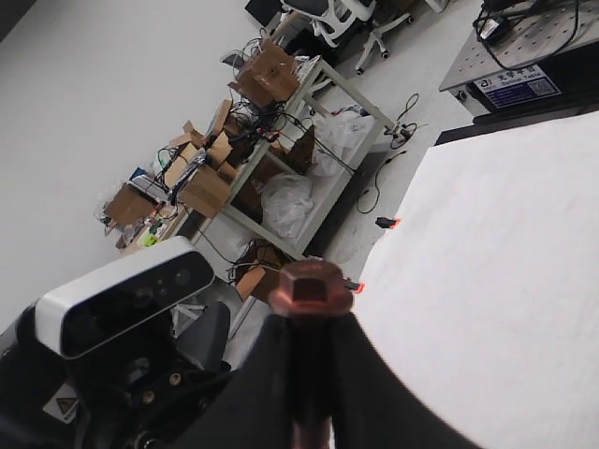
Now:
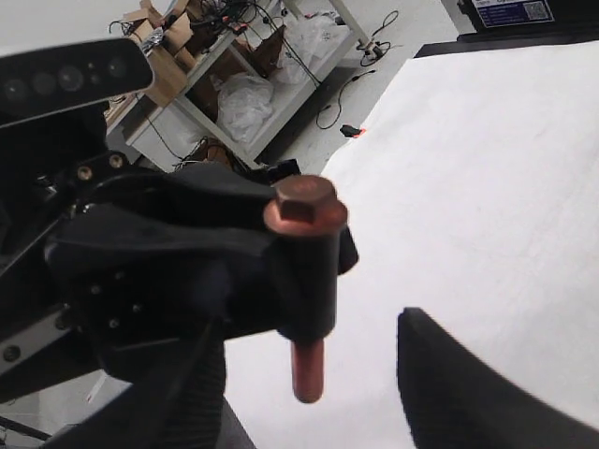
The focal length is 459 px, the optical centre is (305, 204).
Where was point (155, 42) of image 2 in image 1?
[199, 162]
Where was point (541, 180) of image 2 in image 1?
[579, 252]
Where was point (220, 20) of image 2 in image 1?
[254, 132]
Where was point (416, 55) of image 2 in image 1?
[436, 143]
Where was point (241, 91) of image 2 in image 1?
[282, 190]
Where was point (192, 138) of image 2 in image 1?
[241, 241]
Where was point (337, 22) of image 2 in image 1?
[362, 114]
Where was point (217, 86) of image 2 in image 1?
[259, 189]
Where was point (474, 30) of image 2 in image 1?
[487, 111]
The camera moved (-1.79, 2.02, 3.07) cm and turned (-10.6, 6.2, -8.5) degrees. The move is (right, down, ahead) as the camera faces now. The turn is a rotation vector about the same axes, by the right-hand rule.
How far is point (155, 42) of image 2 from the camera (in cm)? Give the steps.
In image 1: (199, 162)
Lens distortion: small
With the camera's turn undone = (199, 162) rotated by (10.6, -6.2, 8.5) degrees = (154, 51)
Shift in y = 51 - 42 = 9 px, too small to triangulate
Depth by eye ≈ 201.6 cm
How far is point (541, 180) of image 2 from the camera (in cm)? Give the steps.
In image 1: (579, 252)
Lens distortion: small
With the camera's turn undone = (579, 252) rotated by (10.6, -6.2, 8.5) degrees = (510, 201)
Shift in x = 510 - 541 = -31 px
Pixels from centre = 510 - 305 = 205 px
Depth = (focal length * move right - pixels from centre * move ahead) / shift = (459 * (-1.79) - 205 * 3.07) / (-31) = (-821.61 - 629.35) / (-31) = -1450.96 / (-31) = 46.8 cm
